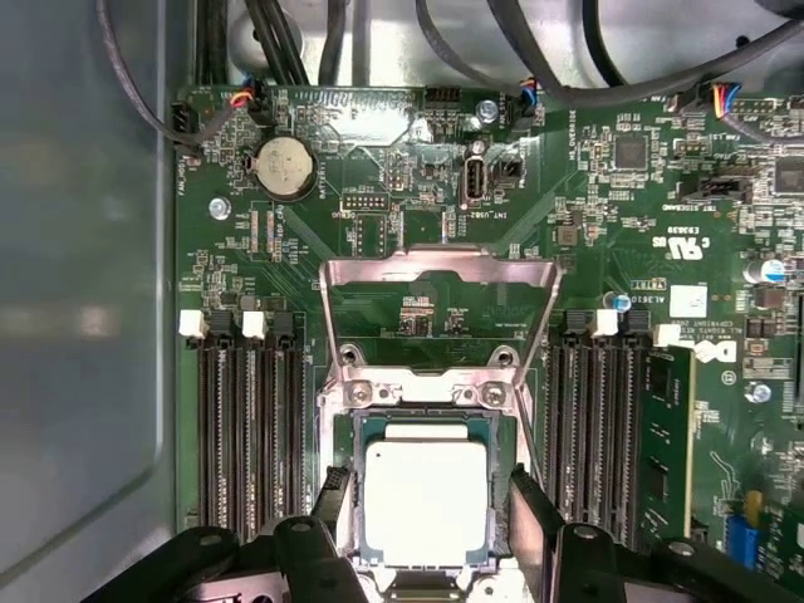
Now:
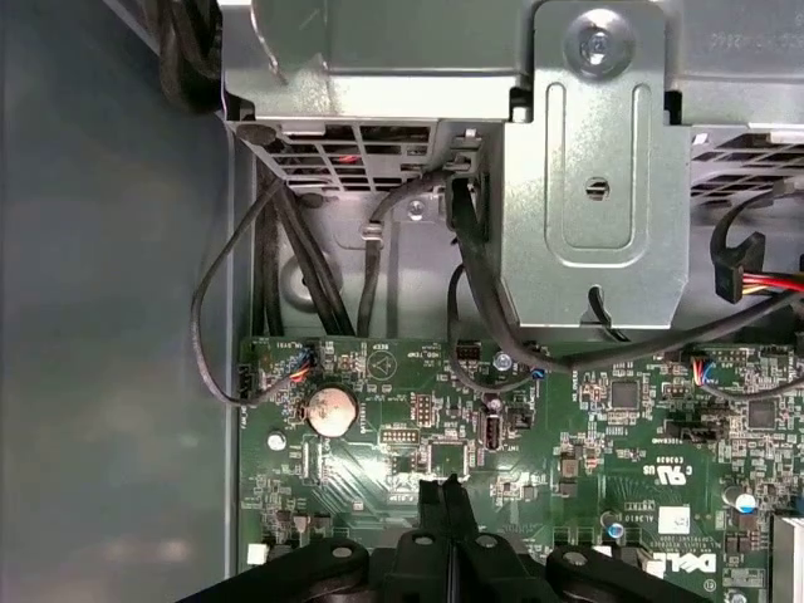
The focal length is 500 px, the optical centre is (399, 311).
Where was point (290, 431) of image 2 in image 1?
[237, 197]
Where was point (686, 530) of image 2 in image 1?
[702, 313]
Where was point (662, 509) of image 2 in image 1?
[674, 288]
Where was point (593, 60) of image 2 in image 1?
out of view
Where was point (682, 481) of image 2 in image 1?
[698, 256]
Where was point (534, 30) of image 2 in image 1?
out of view
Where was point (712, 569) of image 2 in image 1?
[732, 359]
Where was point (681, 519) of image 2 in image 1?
[696, 300]
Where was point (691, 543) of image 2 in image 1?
[708, 328]
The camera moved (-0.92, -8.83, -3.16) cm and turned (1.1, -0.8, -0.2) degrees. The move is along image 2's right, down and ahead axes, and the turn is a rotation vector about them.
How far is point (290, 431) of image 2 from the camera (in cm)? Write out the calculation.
In image 1: (237, 197)
Lens distortion: small
Corrected for the turn = (237, 197) rotated by (-1.1, 0.8, 0.2) degrees = (246, 207)
Parallax in y = 207 - 431 = -224 px
Pixels from centre = 207 - 311 = -104 px
Depth = (focal length * move down - pixels from centre * move ahead) / parallax = (500 * (-8.83) - (-104) * (-3.16)) / (-224) = (-4415 - 328.64) / (-224) = -4743.64 / (-224) = 21.2 cm
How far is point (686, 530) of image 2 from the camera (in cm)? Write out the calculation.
In image 1: (702, 313)
Lens distortion: small
Corrected for the turn = (702, 313) rotated by (-1.1, 0.8, 0.2) degrees = (712, 324)
Parallax in y = 324 - 530 = -206 px
Pixels from centre = 324 - 311 = 13 px
Depth = (focal length * move down - pixels from centre * move ahead) / parallax = (500 * (-8.83) - 13 * (-3.16)) / (-206) = (-4415 - (-41.08)) / (-206) = -4373.92 / (-206) = 21.2 cm
